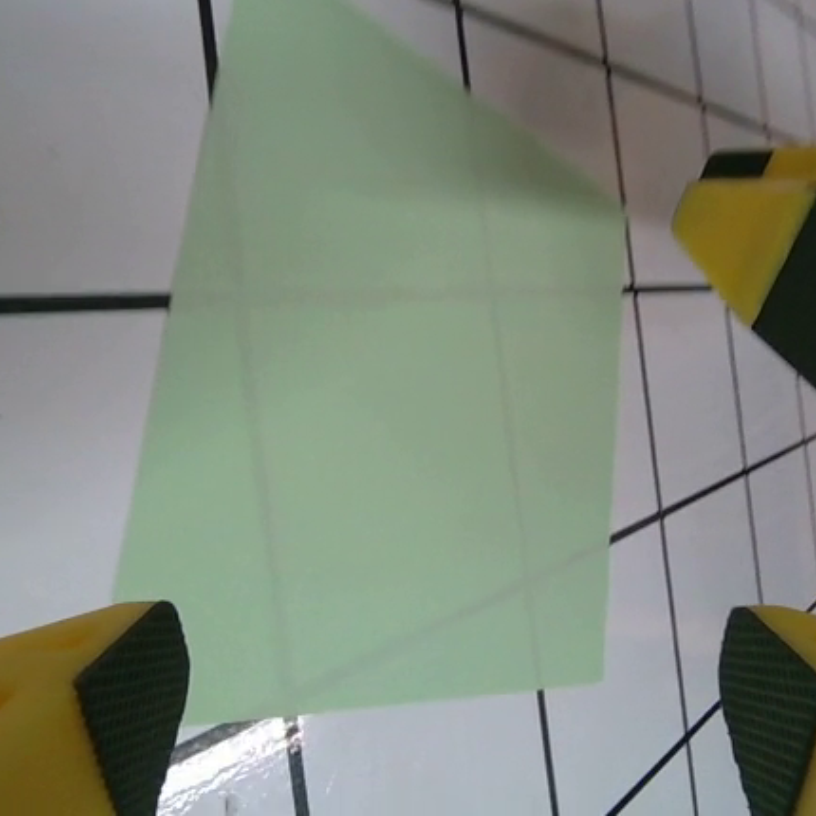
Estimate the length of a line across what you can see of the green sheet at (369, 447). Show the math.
Physical span ≈ 19.6 cm
Edge pixels: (356, 705), (390, 36)
Span in the image = √((390 - 356)² + (705 - 36)²) = 670 px
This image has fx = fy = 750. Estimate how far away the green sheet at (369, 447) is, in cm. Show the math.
Distance = focal length · physical span / span in the image = 750 · 19.6 / 670 = 21.9 cm
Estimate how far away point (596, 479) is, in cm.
29.7
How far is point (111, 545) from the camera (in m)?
0.157
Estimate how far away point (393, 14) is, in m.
0.234
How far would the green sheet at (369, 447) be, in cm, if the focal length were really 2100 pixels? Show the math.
Distance = focal length · physical span / span in the image = 2100 · 19.6 / 670 = 61.4 cm
